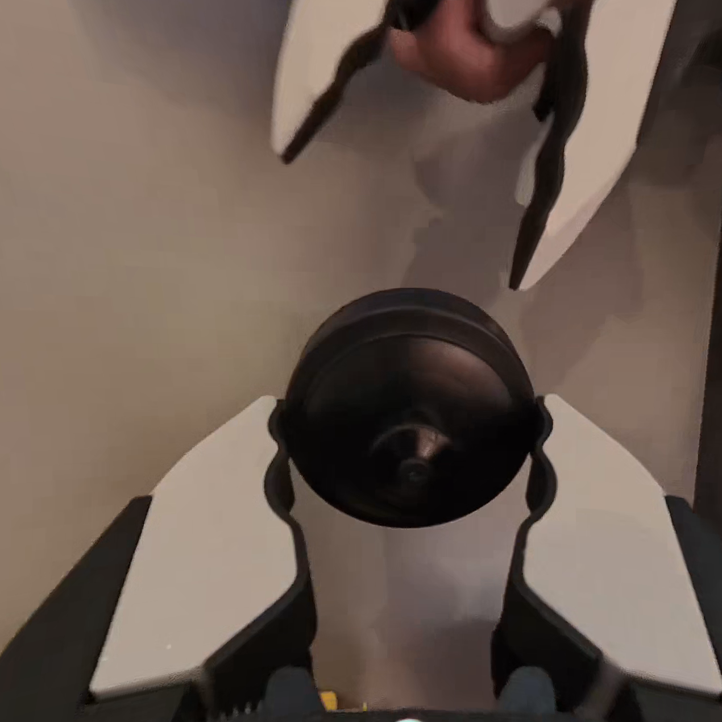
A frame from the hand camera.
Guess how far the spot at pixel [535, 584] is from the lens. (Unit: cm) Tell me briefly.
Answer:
I'd say 6.4 centimetres.
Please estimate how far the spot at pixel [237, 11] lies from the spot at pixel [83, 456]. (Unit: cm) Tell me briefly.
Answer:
Straight line: 28.7 centimetres.
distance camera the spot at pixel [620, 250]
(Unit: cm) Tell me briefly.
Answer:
I'd estimate 30.4 centimetres.
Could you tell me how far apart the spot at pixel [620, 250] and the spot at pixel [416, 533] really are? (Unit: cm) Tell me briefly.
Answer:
That's roughly 23.2 centimetres.
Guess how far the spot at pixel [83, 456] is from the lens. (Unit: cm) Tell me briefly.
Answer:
I'd say 28.3 centimetres.
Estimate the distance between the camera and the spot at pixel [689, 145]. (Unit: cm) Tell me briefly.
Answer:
Somewhere near 31.7 centimetres.
